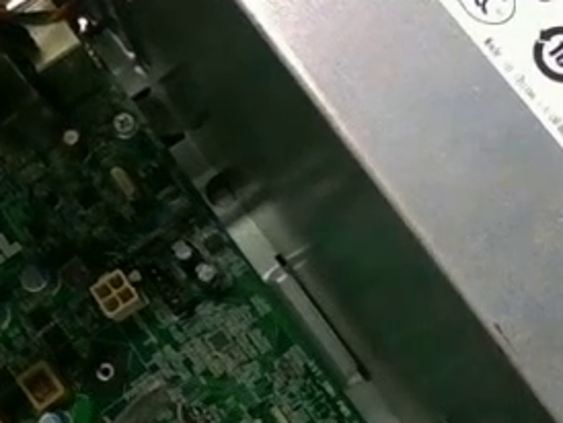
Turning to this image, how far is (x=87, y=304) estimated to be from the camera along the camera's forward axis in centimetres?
22.7

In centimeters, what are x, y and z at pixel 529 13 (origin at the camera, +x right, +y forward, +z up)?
(2.8, 9.3, 2.3)

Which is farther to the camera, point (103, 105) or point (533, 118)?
point (103, 105)

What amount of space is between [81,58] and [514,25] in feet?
0.50

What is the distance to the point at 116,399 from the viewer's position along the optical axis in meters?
0.22

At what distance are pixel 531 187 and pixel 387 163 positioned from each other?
0.052 ft

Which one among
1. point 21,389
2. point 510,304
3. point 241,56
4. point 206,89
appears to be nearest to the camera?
point 510,304

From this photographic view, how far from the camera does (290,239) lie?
8.87 inches

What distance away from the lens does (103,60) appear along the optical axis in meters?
0.25

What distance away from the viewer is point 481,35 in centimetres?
9.2

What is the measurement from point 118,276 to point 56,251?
2.4cm

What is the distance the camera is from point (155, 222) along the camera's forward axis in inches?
9.14

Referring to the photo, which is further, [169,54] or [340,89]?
[169,54]

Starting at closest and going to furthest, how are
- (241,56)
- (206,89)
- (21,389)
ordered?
(241,56), (206,89), (21,389)

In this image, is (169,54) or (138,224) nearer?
(169,54)

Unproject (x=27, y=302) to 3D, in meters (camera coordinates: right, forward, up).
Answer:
(-0.071, 0.228, -0.026)

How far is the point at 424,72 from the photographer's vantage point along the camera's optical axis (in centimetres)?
9.2

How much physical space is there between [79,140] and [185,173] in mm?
32

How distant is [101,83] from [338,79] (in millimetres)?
162

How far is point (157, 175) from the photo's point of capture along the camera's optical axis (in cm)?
23.6

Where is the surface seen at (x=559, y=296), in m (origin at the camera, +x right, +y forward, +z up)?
(0.030, 0.086, -0.009)

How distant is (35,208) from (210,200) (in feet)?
0.16

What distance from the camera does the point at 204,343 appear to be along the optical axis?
22.4cm
